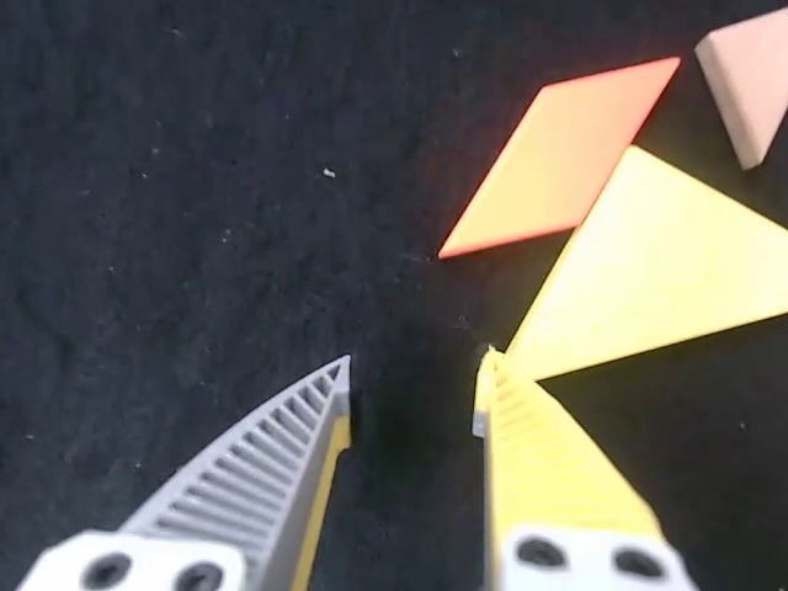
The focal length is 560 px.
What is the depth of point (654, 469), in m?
0.138
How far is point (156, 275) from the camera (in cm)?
14.3
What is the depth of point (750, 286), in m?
0.135
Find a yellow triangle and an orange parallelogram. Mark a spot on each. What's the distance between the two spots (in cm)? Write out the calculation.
Yellow triangle: pixel (666, 272), depth ≈ 13.5 cm
Orange parallelogram: pixel (562, 154), depth ≈ 13.9 cm
Gap across the image ≈ 3.8 cm
Depth gap = 13.9 - 13.5 = 0.4 cm
Distance = √(gap across the image² + depth gap²) = √(3.8² + 0.4²) = 3.8 cm
